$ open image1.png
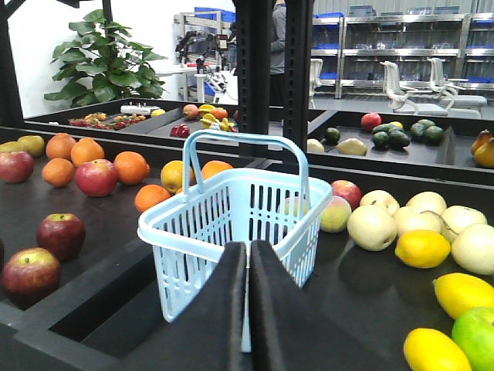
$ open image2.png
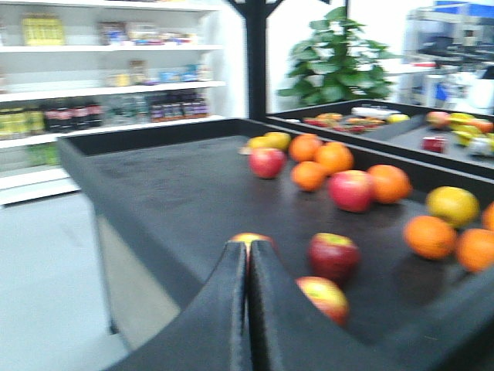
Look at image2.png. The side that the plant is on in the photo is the right.
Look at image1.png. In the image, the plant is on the left.
